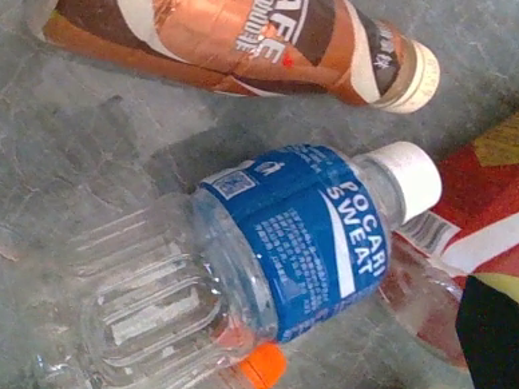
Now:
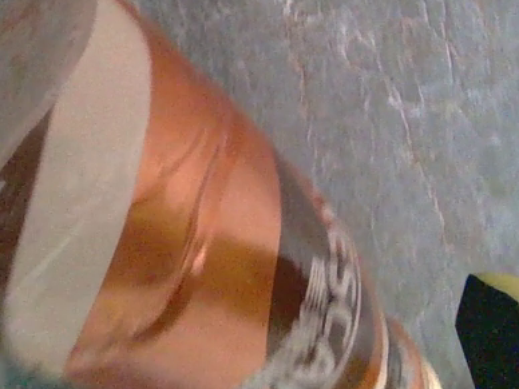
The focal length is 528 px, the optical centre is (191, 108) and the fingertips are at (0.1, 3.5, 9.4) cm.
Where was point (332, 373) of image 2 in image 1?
[302, 3]
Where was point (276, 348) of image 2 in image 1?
out of view
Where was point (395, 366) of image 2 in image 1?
[371, 28]
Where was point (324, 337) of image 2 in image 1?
out of view
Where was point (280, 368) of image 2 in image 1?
[266, 5]
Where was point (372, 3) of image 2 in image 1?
out of view
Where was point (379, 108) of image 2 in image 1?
out of view
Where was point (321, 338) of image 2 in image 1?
out of view
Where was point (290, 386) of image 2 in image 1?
[280, 16]
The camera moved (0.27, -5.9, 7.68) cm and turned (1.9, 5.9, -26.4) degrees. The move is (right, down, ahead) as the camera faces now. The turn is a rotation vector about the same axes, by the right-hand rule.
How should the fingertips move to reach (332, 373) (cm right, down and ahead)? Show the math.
In image 1: (302, 3)
Lens distortion: small
With the camera's turn undone = (302, 3) rotated by (-1.9, -5.9, 26.4) degrees = (278, 69)
Parallax in y = 69 − 373 = -304 px
Pixels from centre = 69 − 108 = -39 px
Depth = (focal length × move down − pixels from centre × move ahead) / parallax = (528 × (-5.9) − (-39) × 7.68) / (-304) = (-3115.2 − (-299.52)) / (-304) = -2815.68 / (-304) = 9.3 cm
Right of the camera = (x − centre x) × depth / focal length = (332 − 191) × 9.3 / 528 = 2.5 cm
Down from the camera = (y − centre y) × depth / focal length = (373 − 108) × 9.3 / 528 = 4.7 cm
Offset = (right, down, depth) − fingertips = (2.5, 4.7, 9.3) − (0.1, 3.5, 9.4) = (2.4, 1.2, -0.1) cm
Would closing now pinch that exact spot? maybe
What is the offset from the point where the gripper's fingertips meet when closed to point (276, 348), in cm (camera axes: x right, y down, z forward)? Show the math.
In image 1: out of view, so can't triangulate
Depth ≈ 8.2 cm
Right of the camera = (x − centre x) × depth / focal length = (276 − 191) × 8.2 / 528 = 1.3 cm
Down from the camera = (y − centre y) × depth / focal length = (348 − 108) × 8.2 / 528 = 3.7 cm
Offset = (right, down, depth) − fingertips = (1.3, 3.7, 8.2) − (0.1, 3.5, 9.4) = (1.2, 0.2, -1.2) cm
Would closing now pinch that exact spot? yes
